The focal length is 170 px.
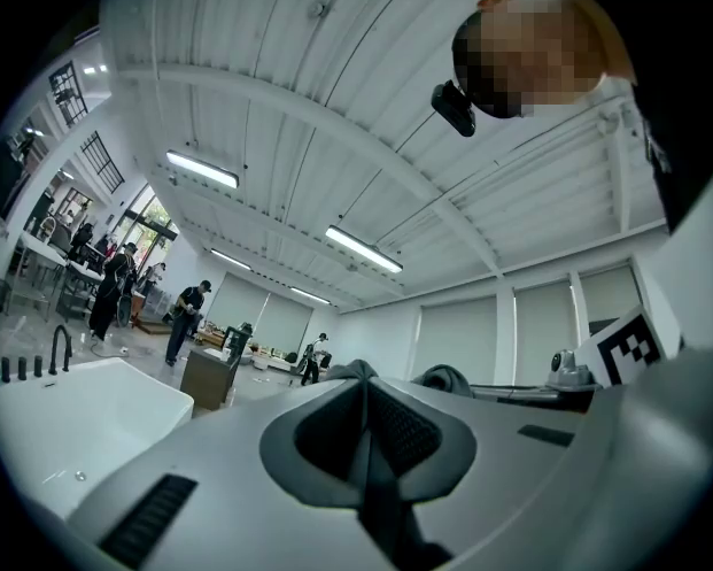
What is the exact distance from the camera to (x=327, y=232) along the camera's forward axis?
6.936 ft

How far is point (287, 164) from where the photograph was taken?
66.90 inches

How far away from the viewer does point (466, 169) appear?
1.240 meters

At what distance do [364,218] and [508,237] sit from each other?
1.846 m

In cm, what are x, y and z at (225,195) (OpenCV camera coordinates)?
(-216.5, -149.0, 232.7)

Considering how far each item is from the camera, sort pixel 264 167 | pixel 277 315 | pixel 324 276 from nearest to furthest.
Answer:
1. pixel 264 167
2. pixel 324 276
3. pixel 277 315

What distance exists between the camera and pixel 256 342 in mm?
4822

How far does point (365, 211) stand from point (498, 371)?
2646mm

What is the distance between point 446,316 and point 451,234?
1.547 metres

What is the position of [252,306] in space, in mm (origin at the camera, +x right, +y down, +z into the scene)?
(-3102, 599, 4720)

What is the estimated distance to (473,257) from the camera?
7.227 ft

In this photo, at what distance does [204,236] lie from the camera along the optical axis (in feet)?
11.605

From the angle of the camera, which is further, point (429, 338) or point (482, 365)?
point (429, 338)

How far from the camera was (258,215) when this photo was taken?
2.548 metres

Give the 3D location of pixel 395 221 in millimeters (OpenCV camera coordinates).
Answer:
(490, -817, 2098)

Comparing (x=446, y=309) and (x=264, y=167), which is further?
(x=446, y=309)

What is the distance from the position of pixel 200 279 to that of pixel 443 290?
6.182 meters

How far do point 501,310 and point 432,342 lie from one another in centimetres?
131.3

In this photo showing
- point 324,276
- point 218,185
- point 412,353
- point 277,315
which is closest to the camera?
point 218,185

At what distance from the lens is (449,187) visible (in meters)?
1.477

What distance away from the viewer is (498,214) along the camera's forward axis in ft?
4.886

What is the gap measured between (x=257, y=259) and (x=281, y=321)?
204.5 cm

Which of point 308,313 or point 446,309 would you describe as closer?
point 446,309
